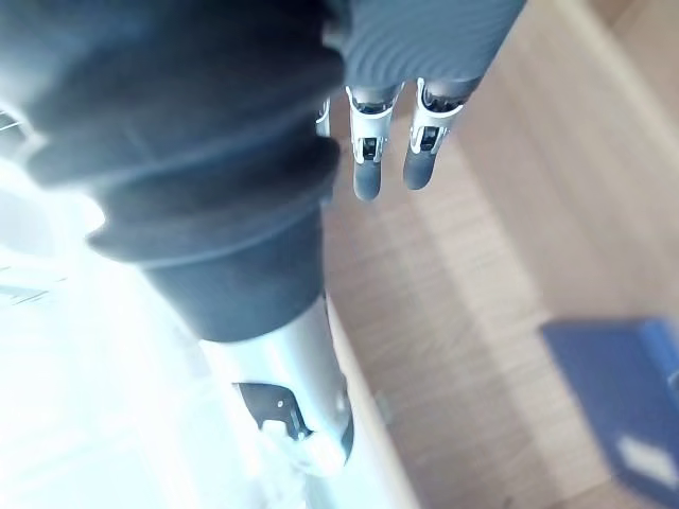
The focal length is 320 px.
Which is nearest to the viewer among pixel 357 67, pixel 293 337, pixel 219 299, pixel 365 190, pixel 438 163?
pixel 357 67

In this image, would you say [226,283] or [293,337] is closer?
[226,283]

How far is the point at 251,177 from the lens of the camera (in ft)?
0.20

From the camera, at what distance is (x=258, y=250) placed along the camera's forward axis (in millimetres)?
80

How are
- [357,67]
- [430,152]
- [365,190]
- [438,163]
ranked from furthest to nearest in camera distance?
1. [438,163]
2. [365,190]
3. [430,152]
4. [357,67]

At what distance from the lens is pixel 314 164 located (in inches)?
2.66

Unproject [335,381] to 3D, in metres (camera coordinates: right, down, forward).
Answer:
(0.003, 0.055, 0.156)

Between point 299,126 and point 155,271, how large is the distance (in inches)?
1.83

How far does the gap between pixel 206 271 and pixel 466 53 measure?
3.11 inches

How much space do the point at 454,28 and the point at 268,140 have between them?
0.04 m

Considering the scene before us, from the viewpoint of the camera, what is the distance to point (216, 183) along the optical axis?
0.06m

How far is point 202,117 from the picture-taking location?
50 mm

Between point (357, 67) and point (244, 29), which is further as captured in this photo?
point (357, 67)

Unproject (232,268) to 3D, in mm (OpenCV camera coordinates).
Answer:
(-25, 0, 83)

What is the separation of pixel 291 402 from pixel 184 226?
110mm

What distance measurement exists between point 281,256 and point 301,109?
3.7 cm

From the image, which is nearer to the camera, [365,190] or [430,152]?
[430,152]

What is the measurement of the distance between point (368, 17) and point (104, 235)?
0.07 m

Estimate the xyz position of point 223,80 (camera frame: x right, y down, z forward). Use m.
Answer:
(-0.016, -0.028, 0.048)

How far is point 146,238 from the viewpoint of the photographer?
0.210 ft

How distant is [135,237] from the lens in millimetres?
64

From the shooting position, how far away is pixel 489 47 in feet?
0.24

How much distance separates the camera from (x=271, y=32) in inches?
1.87
